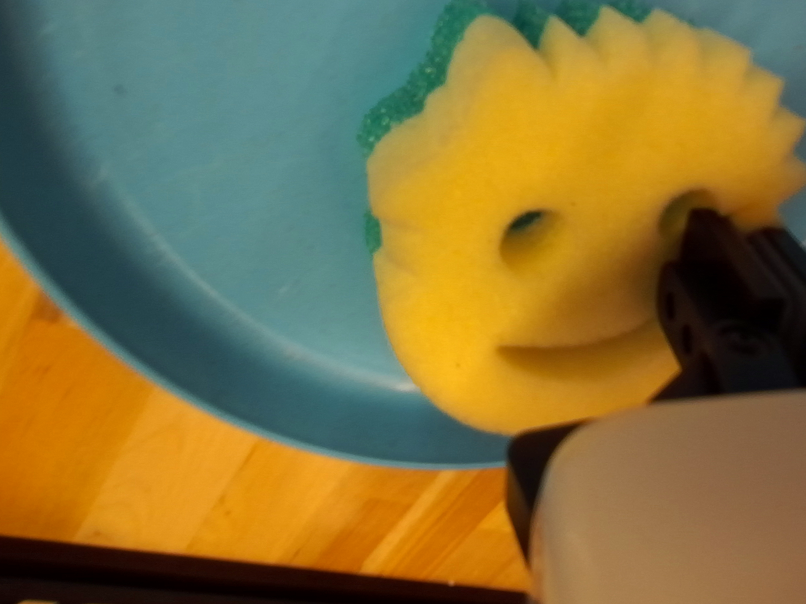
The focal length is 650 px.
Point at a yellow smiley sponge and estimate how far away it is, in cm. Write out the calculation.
Pixel: (587, 119)
Opposite edges: (420, 389), (677, 19)
Size in the image = √((677 − 420)² + (389 − 19)²) = 450 px
Actual size ≈ 9.6 cm
Distance from the camera = focal length × actual size / size in the image = 650 × 9.6 / 450 = 13.9 cm
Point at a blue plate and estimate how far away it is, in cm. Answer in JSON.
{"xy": [151, 75], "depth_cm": 13.4}
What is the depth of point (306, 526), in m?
0.244
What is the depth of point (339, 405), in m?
0.188
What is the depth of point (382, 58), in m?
0.143
